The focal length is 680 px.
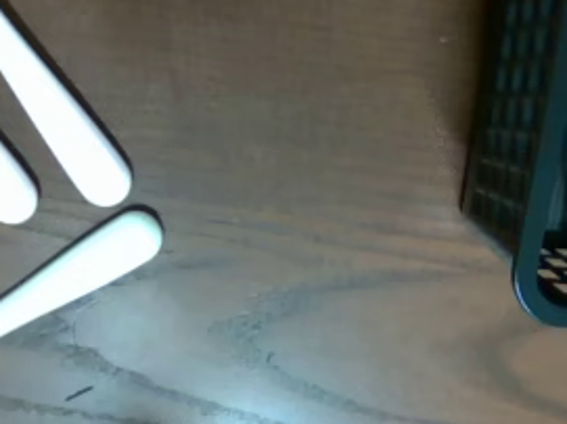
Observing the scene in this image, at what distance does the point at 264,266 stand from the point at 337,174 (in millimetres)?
51

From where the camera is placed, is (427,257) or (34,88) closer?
(34,88)

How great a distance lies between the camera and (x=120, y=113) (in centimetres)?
27.9

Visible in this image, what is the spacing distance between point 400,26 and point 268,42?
0.055 meters

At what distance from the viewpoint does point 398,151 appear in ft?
0.976

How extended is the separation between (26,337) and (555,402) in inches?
9.77

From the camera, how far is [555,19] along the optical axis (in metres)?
0.224

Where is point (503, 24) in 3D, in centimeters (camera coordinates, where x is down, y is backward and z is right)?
(-7.2, -27.4, 8.4)

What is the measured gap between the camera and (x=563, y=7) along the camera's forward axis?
0.219 m

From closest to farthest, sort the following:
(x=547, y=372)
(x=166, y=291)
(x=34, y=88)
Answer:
(x=34, y=88), (x=166, y=291), (x=547, y=372)

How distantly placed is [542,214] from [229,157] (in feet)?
0.416

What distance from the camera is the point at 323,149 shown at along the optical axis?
0.293 m

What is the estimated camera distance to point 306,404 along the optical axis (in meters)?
0.311

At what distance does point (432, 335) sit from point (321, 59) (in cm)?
13.3

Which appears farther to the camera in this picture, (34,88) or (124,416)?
(124,416)

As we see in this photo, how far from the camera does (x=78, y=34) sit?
0.272m

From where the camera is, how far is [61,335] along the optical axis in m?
0.290

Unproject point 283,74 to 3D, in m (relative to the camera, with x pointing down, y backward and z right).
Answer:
(-0.056, -0.286, -0.001)

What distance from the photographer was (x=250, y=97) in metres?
0.285

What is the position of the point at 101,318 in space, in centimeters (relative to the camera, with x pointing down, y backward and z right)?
(4.7, -29.1, -8.0)

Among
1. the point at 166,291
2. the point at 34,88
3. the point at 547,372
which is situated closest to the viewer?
the point at 34,88

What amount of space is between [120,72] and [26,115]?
0.043 metres
